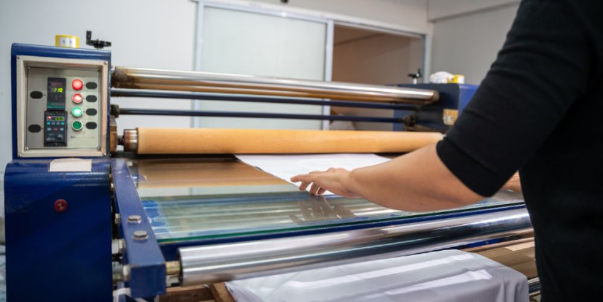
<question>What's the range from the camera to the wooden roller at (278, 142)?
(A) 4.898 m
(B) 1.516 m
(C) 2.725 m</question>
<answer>(C) 2.725 m</answer>
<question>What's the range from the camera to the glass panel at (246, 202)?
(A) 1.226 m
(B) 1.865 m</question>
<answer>(B) 1.865 m</answer>
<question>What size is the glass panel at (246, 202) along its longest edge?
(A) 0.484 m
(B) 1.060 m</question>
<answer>(B) 1.060 m</answer>
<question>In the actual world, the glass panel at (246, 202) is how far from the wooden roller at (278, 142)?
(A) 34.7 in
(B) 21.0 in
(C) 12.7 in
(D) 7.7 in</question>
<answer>(A) 34.7 in</answer>
